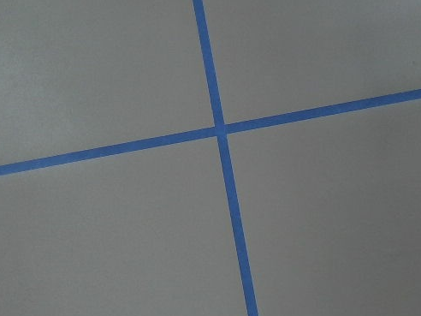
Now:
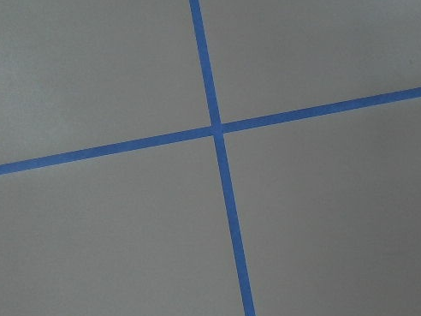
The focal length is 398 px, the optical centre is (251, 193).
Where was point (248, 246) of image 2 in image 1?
[251, 246]
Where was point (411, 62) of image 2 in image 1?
[415, 62]
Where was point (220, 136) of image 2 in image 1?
[223, 137]
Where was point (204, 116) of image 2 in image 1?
[208, 117]
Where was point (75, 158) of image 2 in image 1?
[79, 159]
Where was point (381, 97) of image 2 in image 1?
[384, 98]
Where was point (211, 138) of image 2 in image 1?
[215, 138]
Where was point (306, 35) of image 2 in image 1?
[310, 36]
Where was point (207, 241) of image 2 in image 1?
[210, 242]
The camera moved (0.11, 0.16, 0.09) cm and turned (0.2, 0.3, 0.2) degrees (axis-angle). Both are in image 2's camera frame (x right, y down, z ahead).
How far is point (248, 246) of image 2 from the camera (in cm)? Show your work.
Same point in image 1: (251, 246)
Lens distortion: small
With the camera's turn undone = (251, 246) rotated by (-0.2, -0.3, -0.2) degrees = (249, 247)
Parallax in x = 249 - 248 = 1 px, too small to triangulate
Depth by eye ≈ 39.2 cm
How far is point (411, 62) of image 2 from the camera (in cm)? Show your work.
Same point in image 1: (415, 62)
Lens distortion: small
With the camera's turn undone = (415, 62) rotated by (-0.2, -0.3, -0.2) degrees = (412, 63)
Parallax in x = 412 - 411 = 1 px, too small to triangulate
Depth by eye ≈ 40.4 cm
